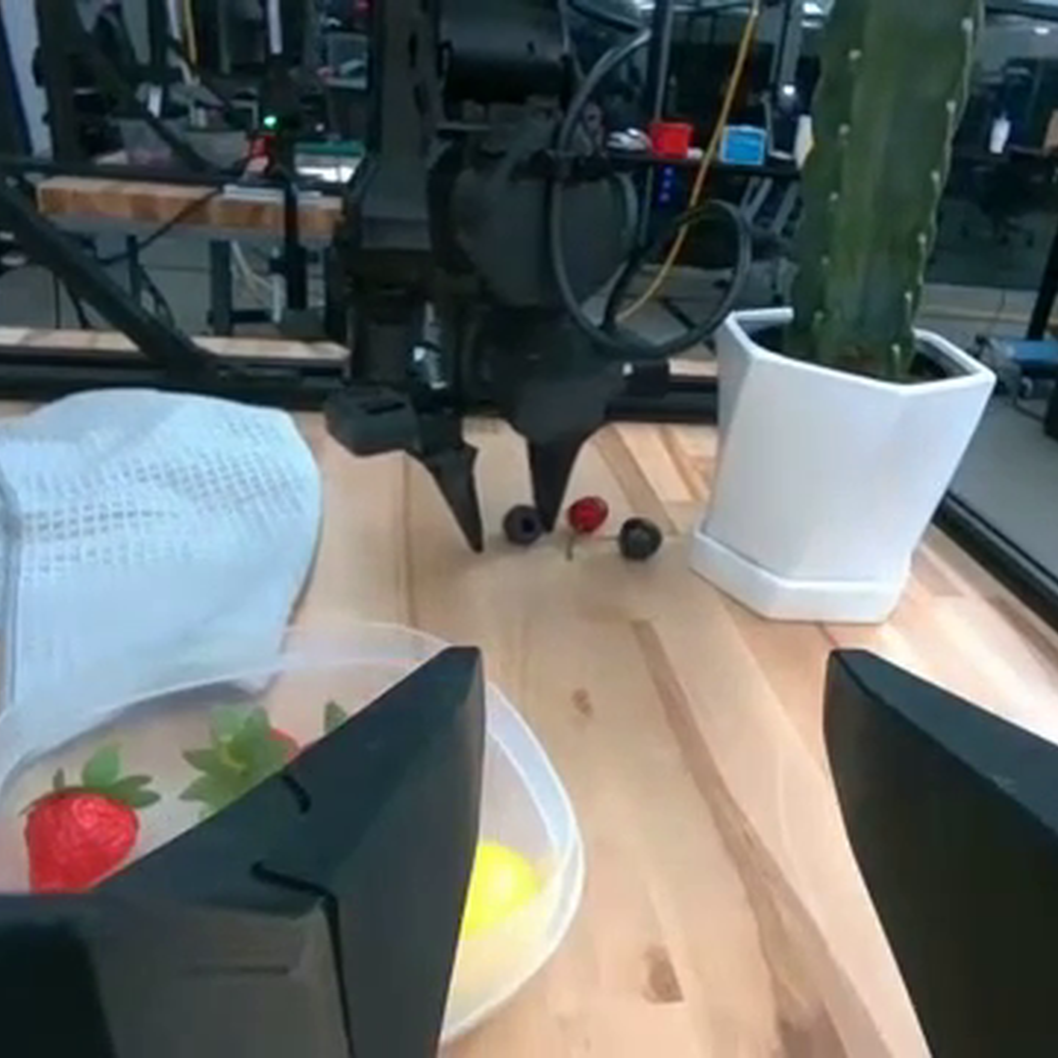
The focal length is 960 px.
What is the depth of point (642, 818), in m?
0.351
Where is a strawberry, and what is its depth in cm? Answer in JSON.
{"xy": [80, 821], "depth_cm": 28.5}
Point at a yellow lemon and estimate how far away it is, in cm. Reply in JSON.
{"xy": [506, 883], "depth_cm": 25.3}
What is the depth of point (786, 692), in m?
0.431
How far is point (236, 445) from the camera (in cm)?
56.1
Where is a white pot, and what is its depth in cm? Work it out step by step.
Position in the image: (839, 442)
Endpoints: (718, 454), (944, 491)
Size in pixels = sqrt((944 - 718)^2 + (491 - 454)^2) = 229 px
Real size: about 11.1 cm
Distance from the camera = focal length * real size / size in pixels = 960 * 11.1 / 229 = 46.5 cm
